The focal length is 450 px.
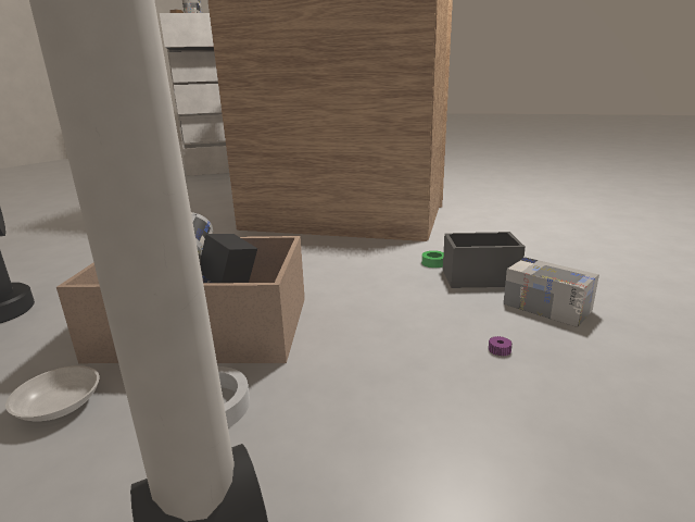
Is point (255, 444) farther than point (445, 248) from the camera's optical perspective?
No

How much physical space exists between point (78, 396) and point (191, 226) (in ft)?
1.476

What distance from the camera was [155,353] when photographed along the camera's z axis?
9.54 inches

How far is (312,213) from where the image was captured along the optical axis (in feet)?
3.749

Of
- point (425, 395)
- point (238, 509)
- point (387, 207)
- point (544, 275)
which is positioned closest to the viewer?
point (238, 509)

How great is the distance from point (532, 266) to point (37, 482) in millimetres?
720

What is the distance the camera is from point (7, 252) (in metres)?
1.103

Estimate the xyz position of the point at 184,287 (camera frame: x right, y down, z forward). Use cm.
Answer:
(-8.8, 1.4, 24.3)

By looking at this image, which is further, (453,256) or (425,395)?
(453,256)

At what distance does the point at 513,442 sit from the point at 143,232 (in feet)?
1.423

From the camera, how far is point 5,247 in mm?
1142

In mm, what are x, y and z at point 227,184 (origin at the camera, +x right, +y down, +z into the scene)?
(-473, -302, 1786)

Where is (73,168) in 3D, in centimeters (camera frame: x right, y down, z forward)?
(-13.2, -4.5, 21.8)

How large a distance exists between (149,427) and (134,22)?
20.9 centimetres

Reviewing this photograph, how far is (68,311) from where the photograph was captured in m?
0.617

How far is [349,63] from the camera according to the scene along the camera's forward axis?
98.9 cm

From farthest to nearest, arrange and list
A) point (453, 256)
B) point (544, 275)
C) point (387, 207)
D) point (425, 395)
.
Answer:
point (387, 207) > point (453, 256) > point (544, 275) > point (425, 395)

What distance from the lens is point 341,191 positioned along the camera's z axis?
1101mm

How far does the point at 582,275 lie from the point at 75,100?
71.9cm

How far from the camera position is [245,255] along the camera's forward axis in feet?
2.173

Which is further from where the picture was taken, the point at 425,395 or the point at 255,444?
the point at 425,395

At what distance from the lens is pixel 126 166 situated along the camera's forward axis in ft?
0.701

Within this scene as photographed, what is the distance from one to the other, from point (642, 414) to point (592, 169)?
5.215 feet
